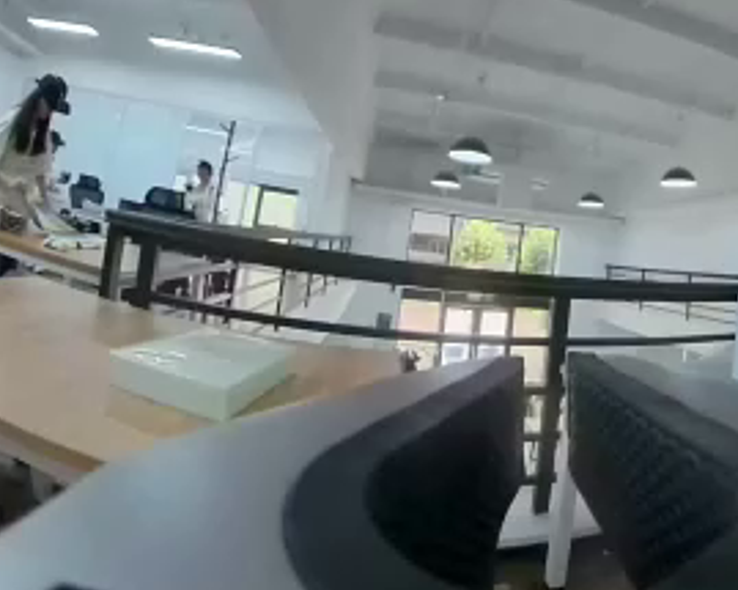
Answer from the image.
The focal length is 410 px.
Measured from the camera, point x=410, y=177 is 23.2 ft away.
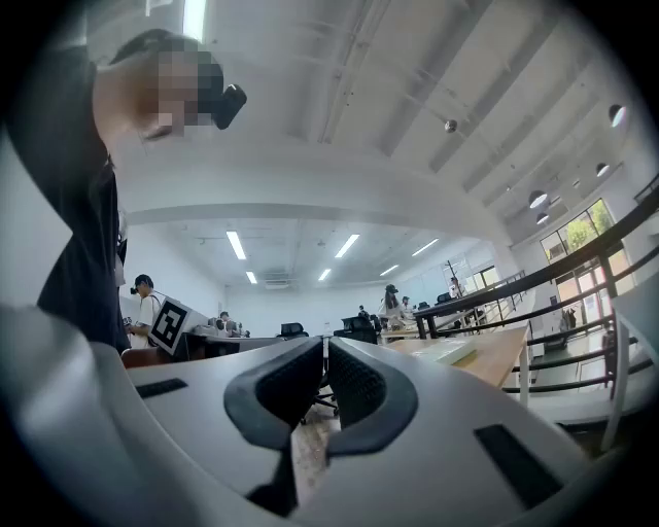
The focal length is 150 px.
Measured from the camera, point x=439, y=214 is 7.6 ft away.
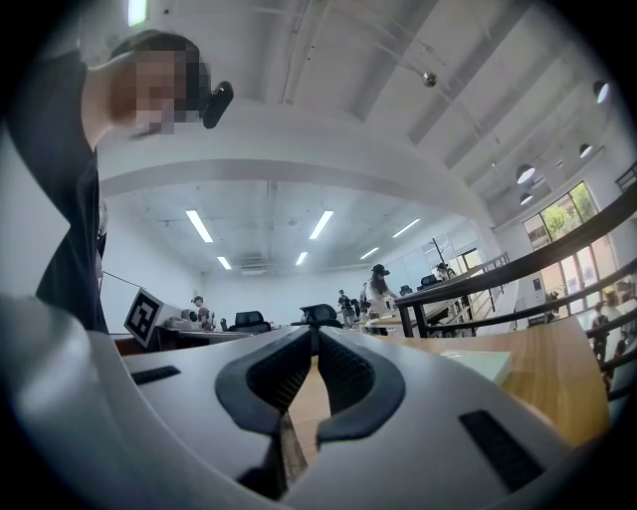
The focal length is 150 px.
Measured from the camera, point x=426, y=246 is 16.5 ft away.
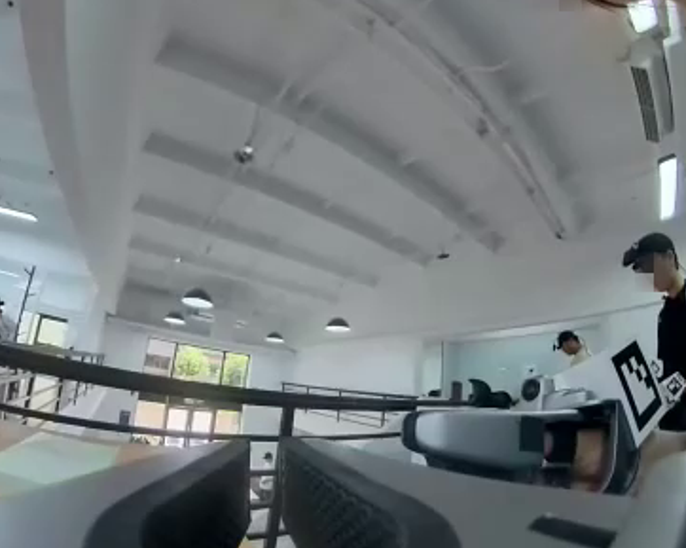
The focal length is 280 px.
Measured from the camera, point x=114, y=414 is 18.2 ft away.
